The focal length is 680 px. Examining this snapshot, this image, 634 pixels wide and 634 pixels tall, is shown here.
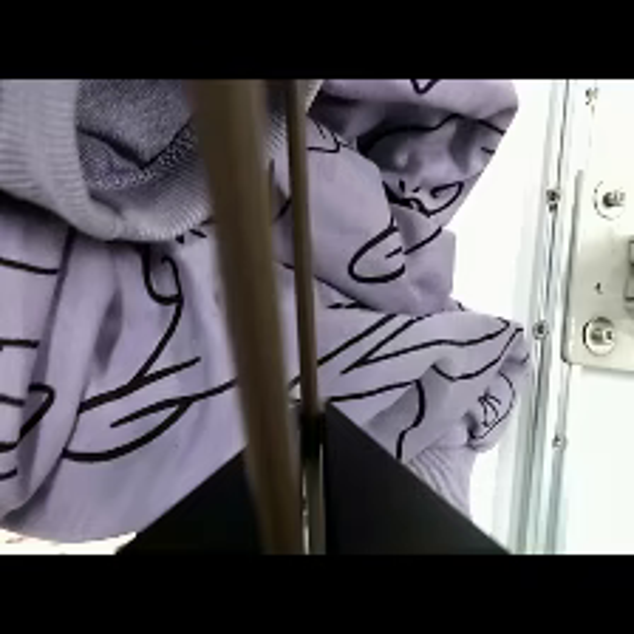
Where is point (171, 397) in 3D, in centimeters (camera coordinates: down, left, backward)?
(1.7, 3.1, -16.8)

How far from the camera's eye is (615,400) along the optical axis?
34.3cm

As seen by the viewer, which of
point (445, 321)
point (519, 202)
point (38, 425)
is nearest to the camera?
point (38, 425)

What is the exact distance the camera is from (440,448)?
0.938 feet

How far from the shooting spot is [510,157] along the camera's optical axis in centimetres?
32.5

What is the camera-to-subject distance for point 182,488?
0.171m

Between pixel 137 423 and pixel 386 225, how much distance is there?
12.0 centimetres

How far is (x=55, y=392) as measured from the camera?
5.85 inches

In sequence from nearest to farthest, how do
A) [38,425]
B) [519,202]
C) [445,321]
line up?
1. [38,425]
2. [445,321]
3. [519,202]

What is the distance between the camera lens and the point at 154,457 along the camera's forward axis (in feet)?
0.543

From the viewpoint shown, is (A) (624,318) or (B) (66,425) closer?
(B) (66,425)

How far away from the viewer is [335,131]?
24.3 centimetres

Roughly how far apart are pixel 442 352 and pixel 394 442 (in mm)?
57

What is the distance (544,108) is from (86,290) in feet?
0.867

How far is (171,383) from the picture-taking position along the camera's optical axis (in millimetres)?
168

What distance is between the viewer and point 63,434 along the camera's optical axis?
151 millimetres

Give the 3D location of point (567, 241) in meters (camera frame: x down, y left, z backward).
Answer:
(-0.041, -0.131, -0.327)

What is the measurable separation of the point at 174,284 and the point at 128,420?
0.119 feet

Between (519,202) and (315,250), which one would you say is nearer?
(315,250)

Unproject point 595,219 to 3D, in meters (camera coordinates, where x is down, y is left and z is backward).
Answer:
(-0.052, -0.144, -0.327)

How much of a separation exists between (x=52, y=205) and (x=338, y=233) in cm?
10.8

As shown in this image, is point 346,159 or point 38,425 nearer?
point 38,425
